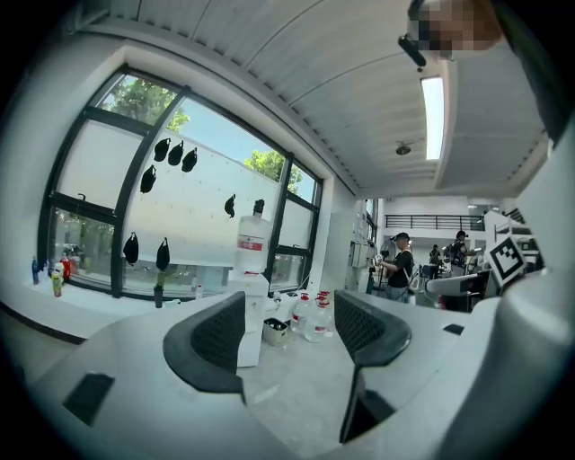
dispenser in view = True.
